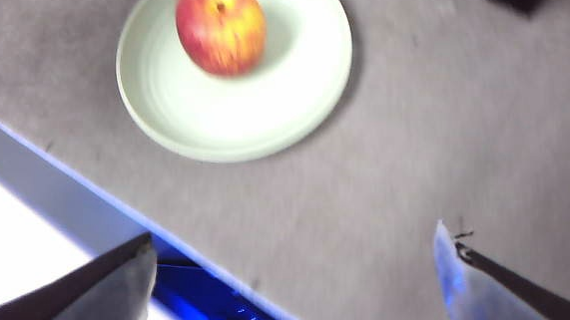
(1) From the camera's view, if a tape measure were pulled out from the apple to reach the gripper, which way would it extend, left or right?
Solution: right
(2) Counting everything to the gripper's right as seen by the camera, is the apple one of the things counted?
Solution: no
